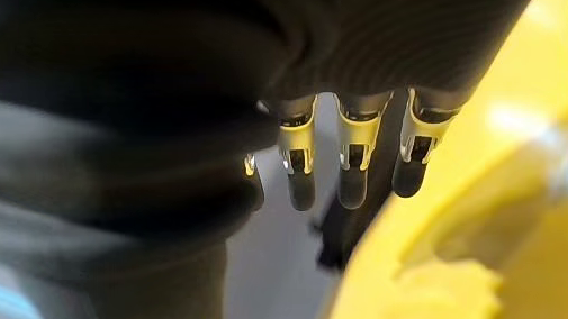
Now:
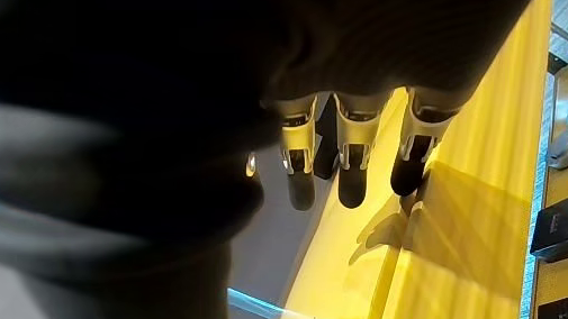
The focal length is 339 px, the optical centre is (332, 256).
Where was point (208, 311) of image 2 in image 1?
on the gripper
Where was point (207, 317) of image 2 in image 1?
on the gripper
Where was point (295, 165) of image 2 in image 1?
on the gripper
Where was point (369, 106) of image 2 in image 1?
on the gripper
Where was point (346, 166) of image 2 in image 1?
on the gripper
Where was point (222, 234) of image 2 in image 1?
on the gripper
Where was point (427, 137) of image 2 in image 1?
on the gripper
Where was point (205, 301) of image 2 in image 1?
on the gripper
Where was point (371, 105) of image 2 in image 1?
on the gripper
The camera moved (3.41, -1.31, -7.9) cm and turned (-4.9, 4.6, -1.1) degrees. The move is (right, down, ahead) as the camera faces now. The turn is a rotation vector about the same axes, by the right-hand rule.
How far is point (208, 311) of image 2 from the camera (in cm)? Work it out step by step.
Match in image 1: it moves with the camera, so can't triangulate
Estimated depth ≈ 7.0 cm
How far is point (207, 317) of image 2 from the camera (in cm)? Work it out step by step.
Match in image 1: it moves with the camera, so can't triangulate
Estimated depth ≈ 7.1 cm
